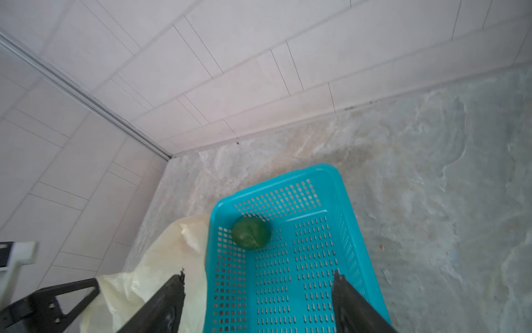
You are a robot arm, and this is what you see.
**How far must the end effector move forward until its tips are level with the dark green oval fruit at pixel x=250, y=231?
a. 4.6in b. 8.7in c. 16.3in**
b

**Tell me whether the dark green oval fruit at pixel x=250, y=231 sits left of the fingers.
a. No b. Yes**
b

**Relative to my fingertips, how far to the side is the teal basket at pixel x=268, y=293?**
Right 0.6in.

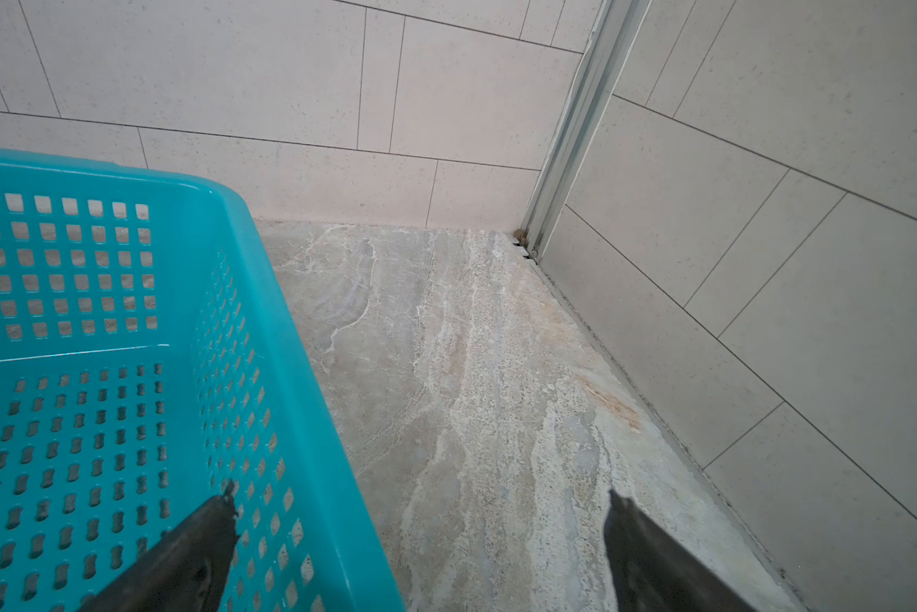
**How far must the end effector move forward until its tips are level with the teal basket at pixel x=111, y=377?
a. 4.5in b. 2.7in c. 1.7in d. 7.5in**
a

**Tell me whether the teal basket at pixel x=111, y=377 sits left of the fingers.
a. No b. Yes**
b

